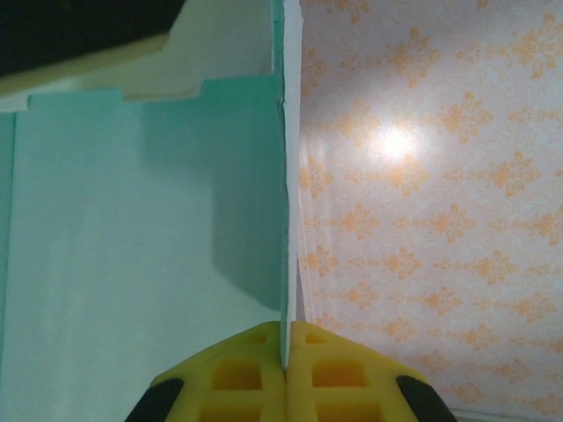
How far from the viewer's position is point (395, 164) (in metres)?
0.441

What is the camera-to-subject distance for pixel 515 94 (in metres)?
0.372

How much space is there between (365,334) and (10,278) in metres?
0.570

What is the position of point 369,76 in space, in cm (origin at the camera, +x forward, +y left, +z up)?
(39.6, -9.7, 15.2)

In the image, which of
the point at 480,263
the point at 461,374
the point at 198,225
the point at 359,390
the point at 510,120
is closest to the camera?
the point at 359,390

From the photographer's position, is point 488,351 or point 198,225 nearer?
point 198,225

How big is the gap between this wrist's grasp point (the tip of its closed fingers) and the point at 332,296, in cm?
50.3

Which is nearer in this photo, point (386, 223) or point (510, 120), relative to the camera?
point (510, 120)

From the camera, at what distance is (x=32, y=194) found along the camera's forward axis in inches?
5.17

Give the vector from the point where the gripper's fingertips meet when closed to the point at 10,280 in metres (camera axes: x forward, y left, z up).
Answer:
(0.037, 0.105, 0.007)

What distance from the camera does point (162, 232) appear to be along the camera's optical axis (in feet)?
0.443

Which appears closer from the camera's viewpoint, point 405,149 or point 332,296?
point 405,149

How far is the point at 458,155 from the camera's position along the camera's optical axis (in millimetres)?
417

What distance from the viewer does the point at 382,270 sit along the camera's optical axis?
1.732 ft

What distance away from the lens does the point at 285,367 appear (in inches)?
2.70

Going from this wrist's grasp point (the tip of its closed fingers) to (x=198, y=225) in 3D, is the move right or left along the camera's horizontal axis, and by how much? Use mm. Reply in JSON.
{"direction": "left", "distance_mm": 34}

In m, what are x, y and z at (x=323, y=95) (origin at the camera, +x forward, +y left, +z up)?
(0.417, -0.046, 0.137)

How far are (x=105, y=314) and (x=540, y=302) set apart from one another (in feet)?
1.889

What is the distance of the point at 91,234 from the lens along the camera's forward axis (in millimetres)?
137

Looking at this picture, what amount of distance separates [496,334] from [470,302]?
0.256 feet

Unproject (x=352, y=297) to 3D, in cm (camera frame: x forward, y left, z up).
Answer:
(56.9, -11.1, -14.8)

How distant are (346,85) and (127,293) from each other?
0.351 m

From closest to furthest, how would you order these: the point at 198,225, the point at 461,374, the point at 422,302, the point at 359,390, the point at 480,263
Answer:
the point at 359,390 → the point at 198,225 → the point at 480,263 → the point at 422,302 → the point at 461,374

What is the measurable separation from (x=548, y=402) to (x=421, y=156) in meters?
0.510

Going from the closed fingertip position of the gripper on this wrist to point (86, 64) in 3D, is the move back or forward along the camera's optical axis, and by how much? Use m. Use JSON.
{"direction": "back", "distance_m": 0.042}

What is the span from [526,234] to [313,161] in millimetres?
295

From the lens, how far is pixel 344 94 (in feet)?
1.352
